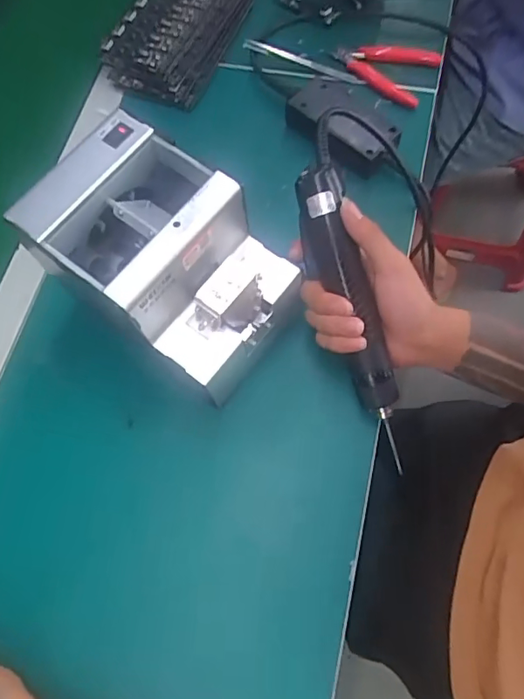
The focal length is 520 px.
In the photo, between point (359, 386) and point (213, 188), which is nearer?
point (213, 188)

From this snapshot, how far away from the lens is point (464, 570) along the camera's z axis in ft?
1.655

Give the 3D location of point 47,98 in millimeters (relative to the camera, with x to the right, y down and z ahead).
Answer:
(-405, -475, 976)

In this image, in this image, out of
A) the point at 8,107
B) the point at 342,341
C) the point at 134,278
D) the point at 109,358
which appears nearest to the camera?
the point at 134,278

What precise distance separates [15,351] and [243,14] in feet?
1.491

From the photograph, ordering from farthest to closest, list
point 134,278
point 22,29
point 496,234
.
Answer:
point 496,234 → point 22,29 → point 134,278

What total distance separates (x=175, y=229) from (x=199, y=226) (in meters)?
0.018

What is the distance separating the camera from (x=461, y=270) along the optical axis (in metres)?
1.177

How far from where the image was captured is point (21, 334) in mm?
476

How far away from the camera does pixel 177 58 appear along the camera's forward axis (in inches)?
22.24

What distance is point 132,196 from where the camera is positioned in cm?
40.6

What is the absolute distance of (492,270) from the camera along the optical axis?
1183 mm

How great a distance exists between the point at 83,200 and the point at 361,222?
206 mm

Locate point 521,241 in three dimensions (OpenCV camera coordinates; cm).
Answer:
(54.6, -22.7, 108.2)

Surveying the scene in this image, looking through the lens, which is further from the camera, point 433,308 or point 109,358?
point 109,358

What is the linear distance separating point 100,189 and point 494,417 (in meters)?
0.473

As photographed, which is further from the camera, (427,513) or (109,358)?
(427,513)

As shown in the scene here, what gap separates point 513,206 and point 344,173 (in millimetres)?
963

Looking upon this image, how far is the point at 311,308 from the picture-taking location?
0.427 meters

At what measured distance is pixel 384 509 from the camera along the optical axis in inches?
22.27

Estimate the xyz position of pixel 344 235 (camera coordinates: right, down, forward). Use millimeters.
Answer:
(65, -89, 403)

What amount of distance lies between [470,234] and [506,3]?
72.7 centimetres

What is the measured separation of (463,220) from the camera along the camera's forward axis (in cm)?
127.7
